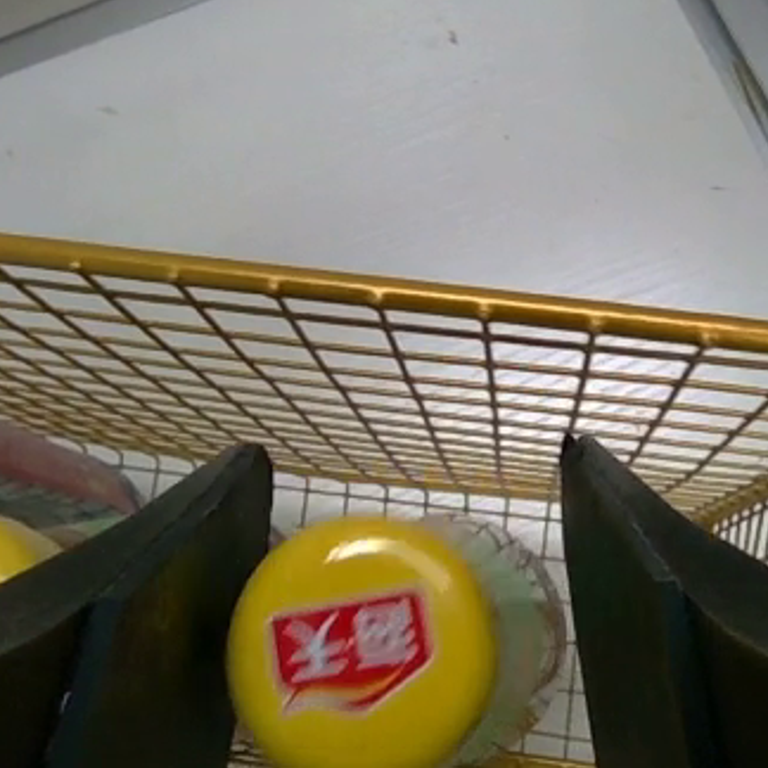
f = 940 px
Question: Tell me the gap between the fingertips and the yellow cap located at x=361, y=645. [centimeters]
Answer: 4.3 centimeters

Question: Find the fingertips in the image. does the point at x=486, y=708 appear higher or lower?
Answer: lower

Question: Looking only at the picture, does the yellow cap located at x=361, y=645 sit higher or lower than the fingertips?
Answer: lower

